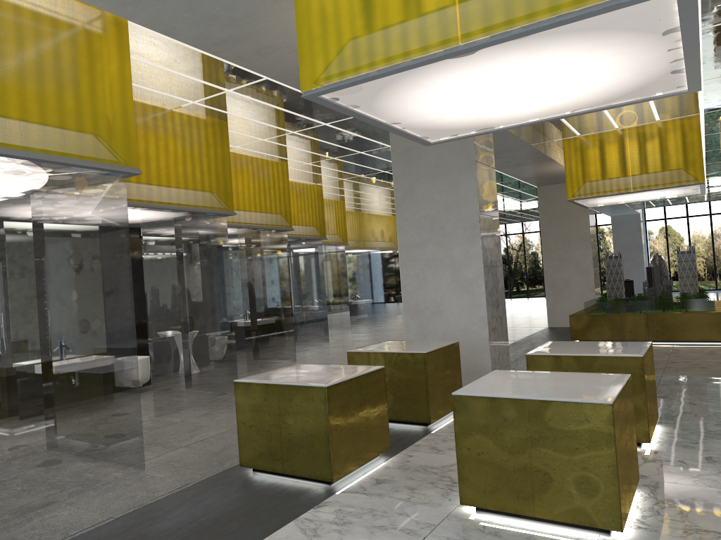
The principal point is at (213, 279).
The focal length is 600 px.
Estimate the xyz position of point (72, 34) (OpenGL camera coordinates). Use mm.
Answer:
(-1694, 2930, -7197)

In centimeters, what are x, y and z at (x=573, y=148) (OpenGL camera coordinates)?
(1019, 372, -1704)

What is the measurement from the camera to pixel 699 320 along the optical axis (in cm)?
1565

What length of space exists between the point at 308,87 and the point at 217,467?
4.74 m

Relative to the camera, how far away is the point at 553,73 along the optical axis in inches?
228

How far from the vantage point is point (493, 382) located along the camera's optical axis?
20.0 ft

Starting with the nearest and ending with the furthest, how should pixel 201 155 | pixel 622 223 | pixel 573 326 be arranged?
pixel 201 155 → pixel 573 326 → pixel 622 223

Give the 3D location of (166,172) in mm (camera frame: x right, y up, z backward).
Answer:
(-908, 2035, -11465)

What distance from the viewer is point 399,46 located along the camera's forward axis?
5302 millimetres

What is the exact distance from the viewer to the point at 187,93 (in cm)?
1100

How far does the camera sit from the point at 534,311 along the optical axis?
31.2 meters

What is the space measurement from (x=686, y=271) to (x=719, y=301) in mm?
2366

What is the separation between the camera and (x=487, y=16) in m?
4.84

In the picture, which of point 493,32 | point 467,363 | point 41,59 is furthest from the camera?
point 467,363

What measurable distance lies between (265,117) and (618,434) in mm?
9466

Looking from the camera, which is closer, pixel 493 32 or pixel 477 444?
pixel 493 32

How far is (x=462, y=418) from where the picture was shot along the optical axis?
18.5 feet

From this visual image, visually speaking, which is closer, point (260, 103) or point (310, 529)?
point (310, 529)

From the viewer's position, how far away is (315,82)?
5846mm

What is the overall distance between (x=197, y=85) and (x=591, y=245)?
59.6ft

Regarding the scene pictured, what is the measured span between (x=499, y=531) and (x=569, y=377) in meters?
1.86

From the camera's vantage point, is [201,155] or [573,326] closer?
[201,155]

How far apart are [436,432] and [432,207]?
16.1 ft
